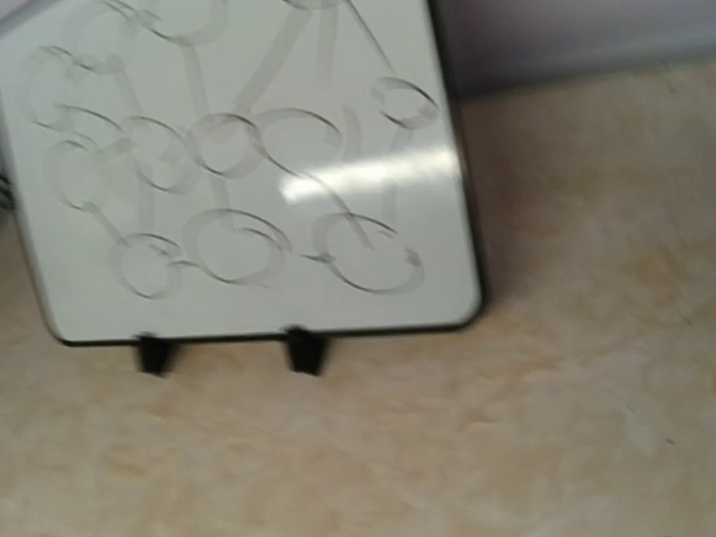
From this vantage point, how far off is point column 403, row 245? -> 368 millimetres
From where this photo was taken, how far away is point column 268, row 226? -> 409 millimetres
Do you think point column 263, row 391 or point column 385, row 118 is closer to the camera? -> Point column 385, row 118
Estimate how far point column 263, row 391 lies from point column 185, row 36 in the physical scene. -> 254 millimetres
depth of point column 185, row 36 -> 402 millimetres
If you measured straight from point column 385, row 118 to point column 268, row 226 with a ruler, what would you get? -> 109 millimetres
